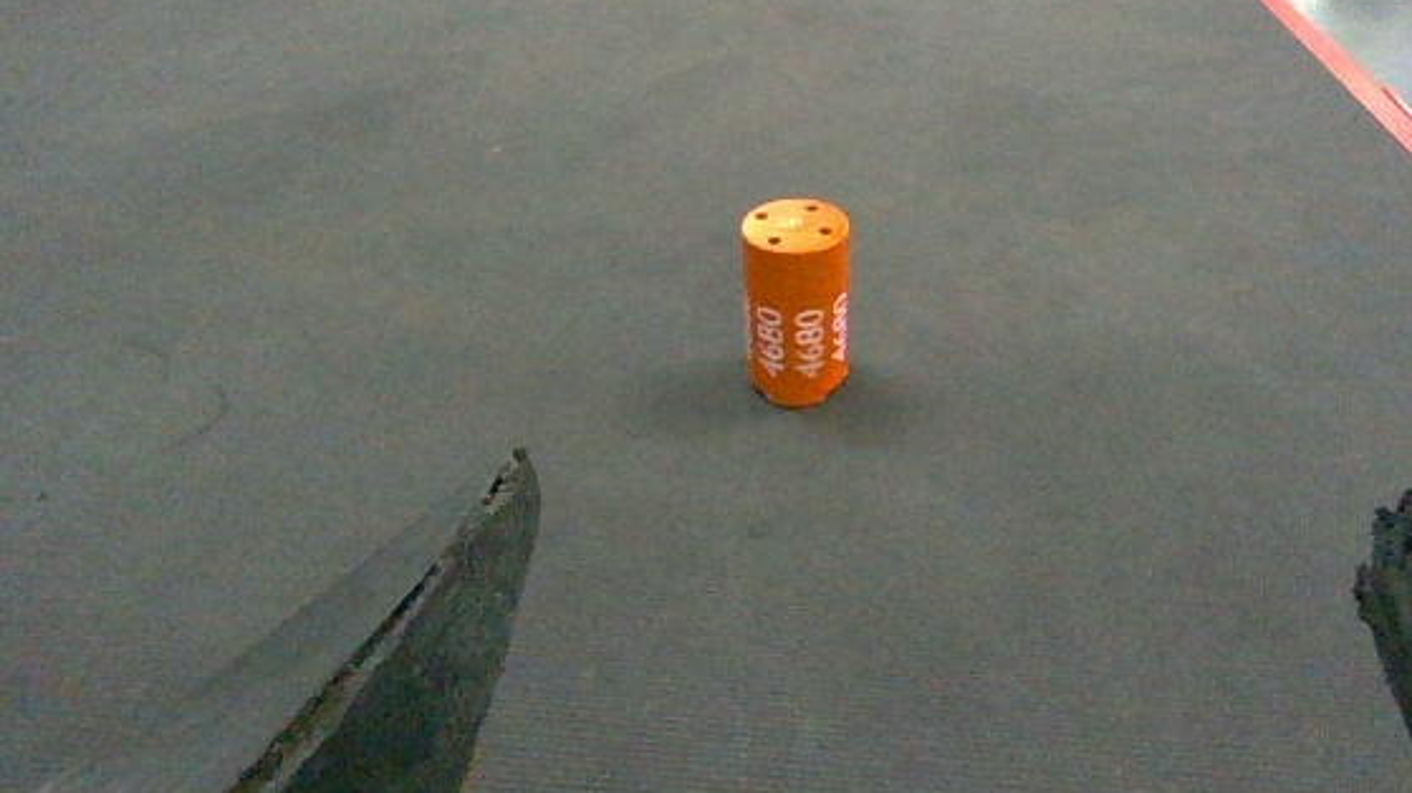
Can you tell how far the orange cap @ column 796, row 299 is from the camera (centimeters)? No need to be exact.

The depth is 40 centimeters.

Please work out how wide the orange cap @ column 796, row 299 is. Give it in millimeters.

Close to 41 millimeters.

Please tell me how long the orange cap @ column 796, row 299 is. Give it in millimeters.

Best guess, 89 millimeters.

